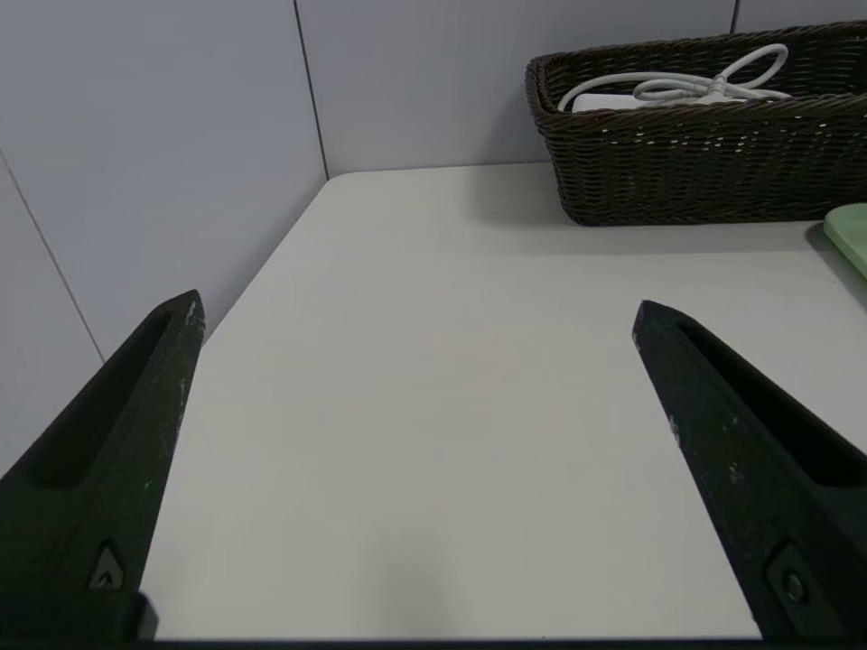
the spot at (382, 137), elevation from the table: 35 mm
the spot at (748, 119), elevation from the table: 93 mm
